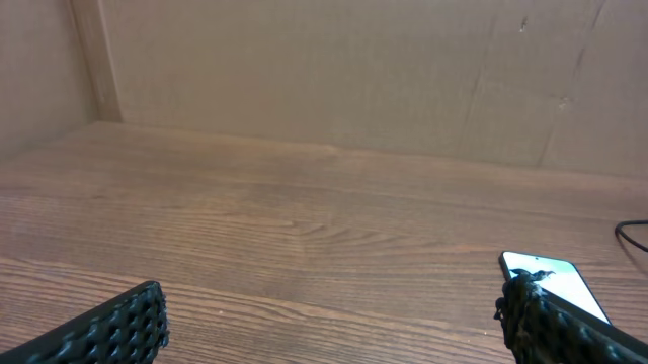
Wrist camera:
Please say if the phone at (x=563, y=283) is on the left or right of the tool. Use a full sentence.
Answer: Relative to my fingers, the phone at (x=563, y=283) is on my right.
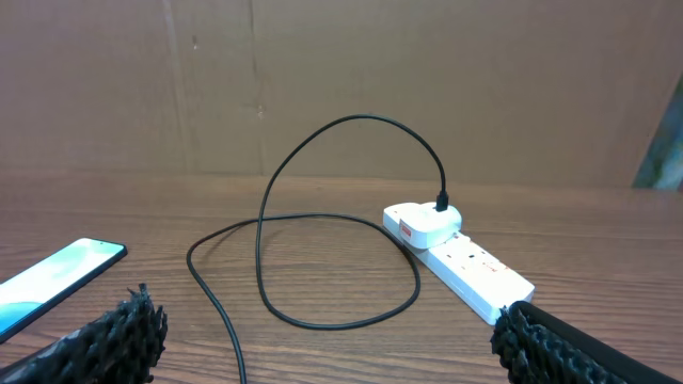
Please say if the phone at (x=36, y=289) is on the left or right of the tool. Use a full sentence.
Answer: Relative to my fingers, the phone at (x=36, y=289) is on my left.
